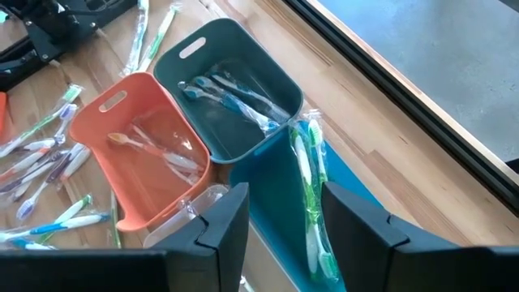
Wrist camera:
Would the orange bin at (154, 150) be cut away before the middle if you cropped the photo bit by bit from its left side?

yes

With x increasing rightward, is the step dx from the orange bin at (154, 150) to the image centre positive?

yes

